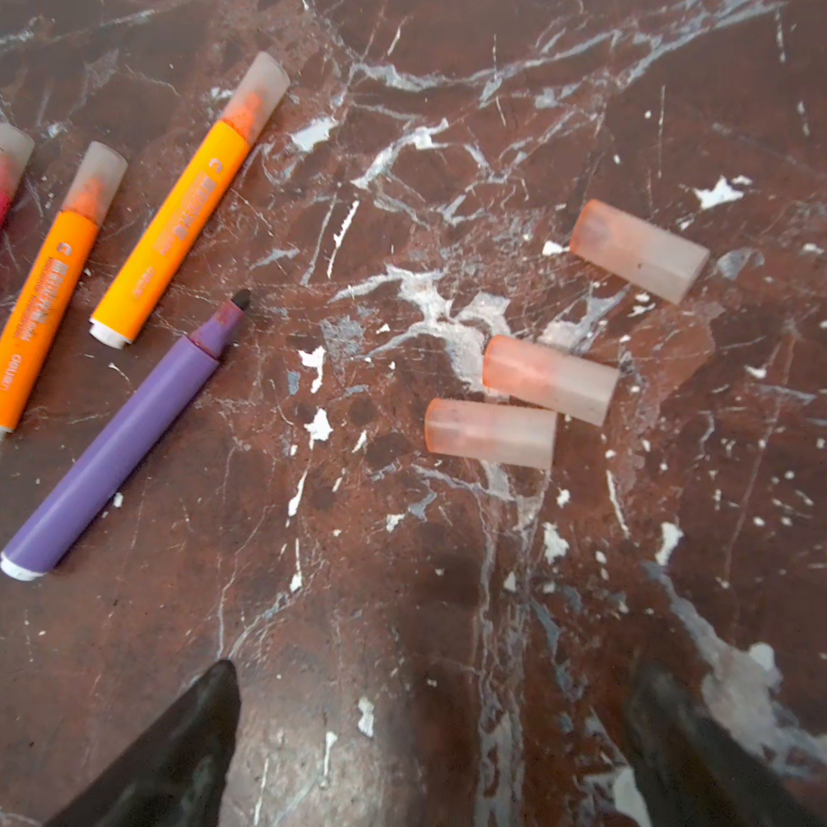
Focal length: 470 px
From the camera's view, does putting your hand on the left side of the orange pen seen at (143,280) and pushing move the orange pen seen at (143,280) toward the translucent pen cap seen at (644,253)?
Yes
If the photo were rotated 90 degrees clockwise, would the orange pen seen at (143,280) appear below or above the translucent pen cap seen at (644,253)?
Above
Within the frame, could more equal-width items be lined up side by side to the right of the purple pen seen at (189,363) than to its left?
Yes
